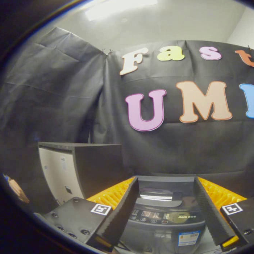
How far does the camera sit from the spot at pixel (242, 170) in inches? Just the number.
15.8
How far does the camera sit from the spot at pixel (131, 138) in inches? Just the number.
32.7
How far does the camera sit from the spot at pixel (165, 158) in inches? Just the number.
26.7
